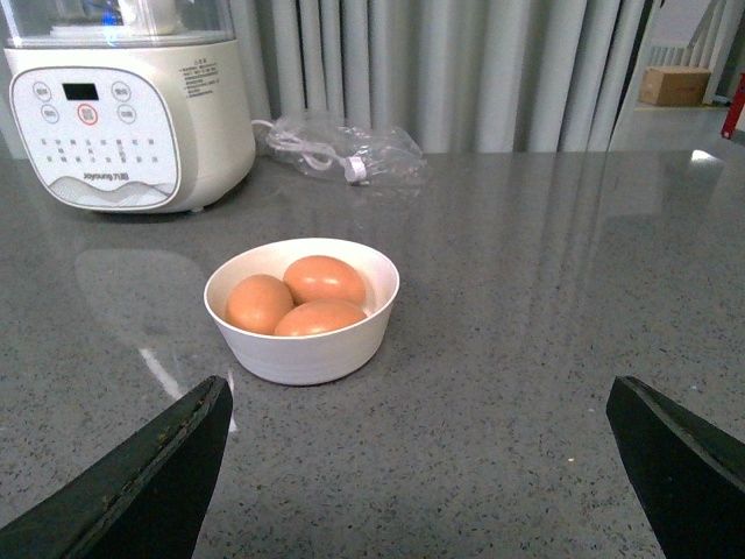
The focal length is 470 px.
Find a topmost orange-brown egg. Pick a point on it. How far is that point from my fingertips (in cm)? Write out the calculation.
Where the fingertips would meet: pixel (409, 389), depth ≈ 10.0 cm
Topmost orange-brown egg: pixel (319, 276), depth ≈ 30.2 cm
Forward = object depth − fingertip depth = 30.2 − 10.0 = 20.2 cm
Right of the fingertips ≈ -4.3 cm
Down from the fingertips ≈ -2.8 cm
Straight-line distance = √(forward² + right² + down²) = √(20.2² + (-4.3)² + (-2.8)²) = 20.8 cm
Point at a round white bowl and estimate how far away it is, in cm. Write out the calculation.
Pixel: (321, 358)
Edges: (208, 311), (390, 311)
Size in the image = 390 − 208 = 182 px
Actual size ≈ 10.3 cm
Distance = focal length × actual size ÷ size in the image = 470 × 10.3 ÷ 182 = 26.6 cm
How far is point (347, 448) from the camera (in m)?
0.231
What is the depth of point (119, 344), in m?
0.306
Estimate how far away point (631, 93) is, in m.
0.679
